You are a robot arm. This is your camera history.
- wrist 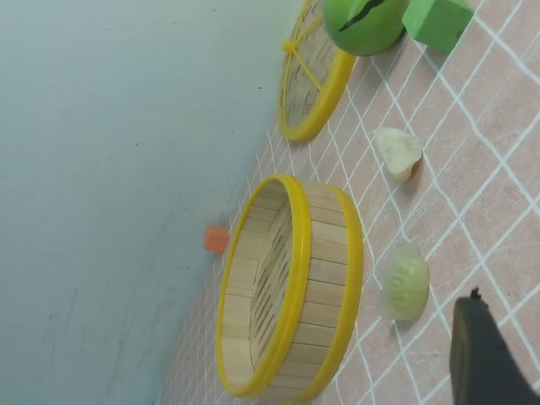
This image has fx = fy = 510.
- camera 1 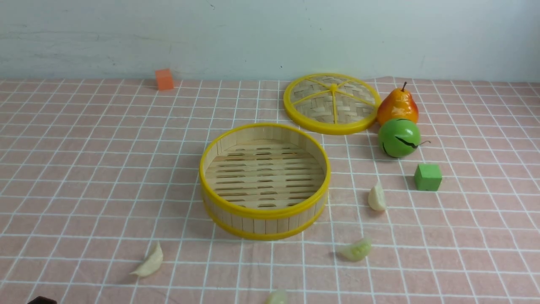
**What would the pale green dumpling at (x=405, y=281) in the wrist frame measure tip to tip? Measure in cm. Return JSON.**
{"result_cm": 6.2}

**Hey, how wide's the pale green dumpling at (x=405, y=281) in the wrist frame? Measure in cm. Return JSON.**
{"result_cm": 3.4}

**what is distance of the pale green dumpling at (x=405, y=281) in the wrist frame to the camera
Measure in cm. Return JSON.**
{"result_cm": 35.6}

